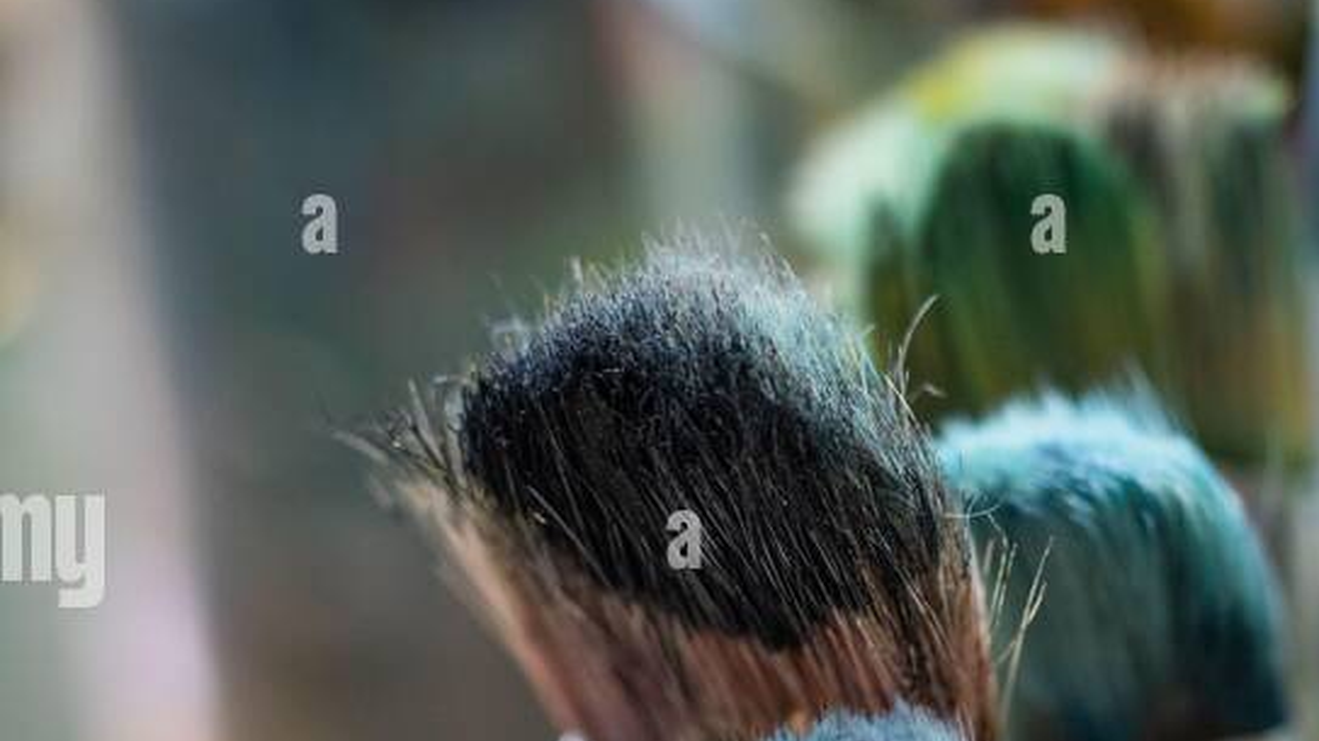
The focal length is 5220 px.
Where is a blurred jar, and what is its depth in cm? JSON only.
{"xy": [338, 151], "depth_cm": 53.0}
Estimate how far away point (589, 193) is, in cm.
55.0
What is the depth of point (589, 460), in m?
0.29
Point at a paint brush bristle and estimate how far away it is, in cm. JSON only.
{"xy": [703, 518], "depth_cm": 29.3}
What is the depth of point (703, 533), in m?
0.29
